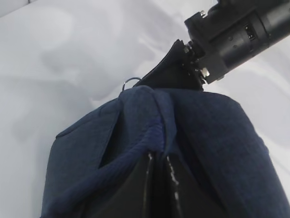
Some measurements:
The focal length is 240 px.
What translation, sideways and vertical only, points the jaws at the blue loop handle @ [156, 133]? Use a full sentence.
The gripper is lined up with the blue loop handle @ [156, 133] once it moves 0.1 centimetres left and 2.4 centimetres up.
How far back from the lens is the blue loop handle @ [156, 133]? Use a full sentence.
Along the camera's viewing axis, the blue loop handle @ [156, 133] is 10.6 centimetres out.
